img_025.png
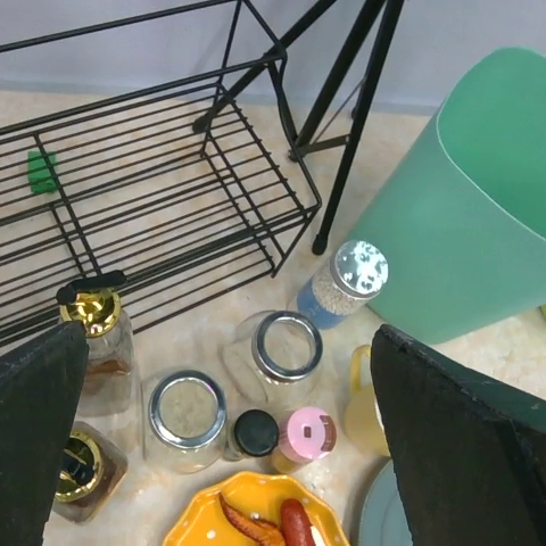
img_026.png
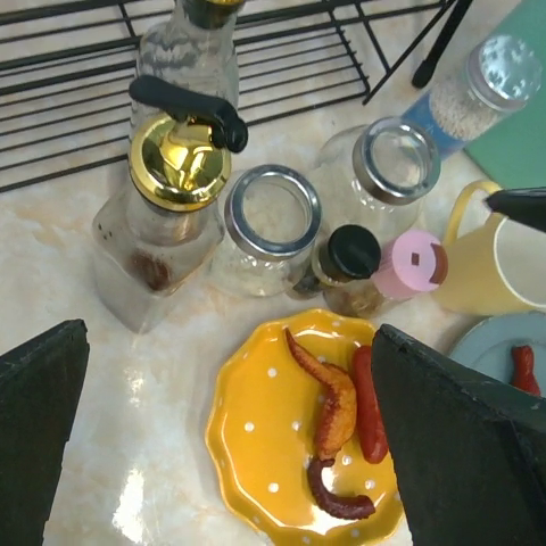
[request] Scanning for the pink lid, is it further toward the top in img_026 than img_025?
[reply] Yes.
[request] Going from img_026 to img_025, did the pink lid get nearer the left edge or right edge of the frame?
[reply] Left edge.
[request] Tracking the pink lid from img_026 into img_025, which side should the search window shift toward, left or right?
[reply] Left.
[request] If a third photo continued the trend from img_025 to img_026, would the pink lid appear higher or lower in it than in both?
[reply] Higher.
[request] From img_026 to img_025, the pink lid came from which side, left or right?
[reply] Right.
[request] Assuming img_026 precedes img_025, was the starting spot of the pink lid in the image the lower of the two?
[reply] No.
